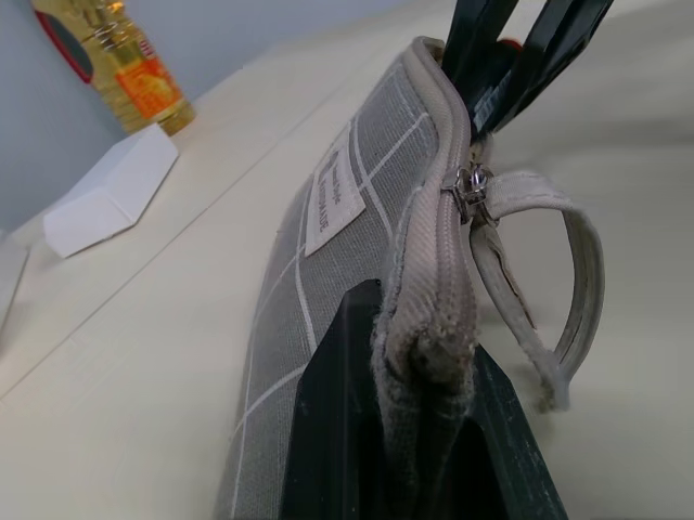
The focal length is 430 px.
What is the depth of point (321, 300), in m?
0.12
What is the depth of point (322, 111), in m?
0.39
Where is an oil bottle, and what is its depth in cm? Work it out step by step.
Location: (108, 66)
Edge pixels: (83, 81), (146, 37)
Size in the image = √((146 − 83)² + (81 − 37)²) = 77 px
Real size ≈ 10.0 cm
Depth = focal length × real size ÷ size in the image = 430 × 10.0 ÷ 77 = 55.8 cm
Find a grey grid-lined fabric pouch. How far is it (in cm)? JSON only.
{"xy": [358, 226], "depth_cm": 12.6}
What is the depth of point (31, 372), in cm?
26.0
